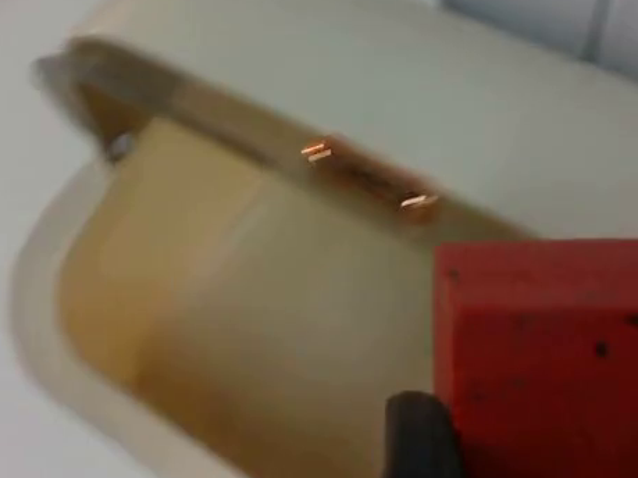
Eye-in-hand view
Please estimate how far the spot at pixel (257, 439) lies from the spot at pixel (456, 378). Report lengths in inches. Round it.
16 in.
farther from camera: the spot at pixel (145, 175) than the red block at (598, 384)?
Yes.
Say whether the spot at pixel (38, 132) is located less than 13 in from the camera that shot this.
No.
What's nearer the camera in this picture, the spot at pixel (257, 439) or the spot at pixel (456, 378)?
The spot at pixel (456, 378).
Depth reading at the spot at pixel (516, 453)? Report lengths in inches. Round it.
4 in.
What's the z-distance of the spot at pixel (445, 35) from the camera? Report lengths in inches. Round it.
21 in.
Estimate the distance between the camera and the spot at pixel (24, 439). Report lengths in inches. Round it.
20 in.
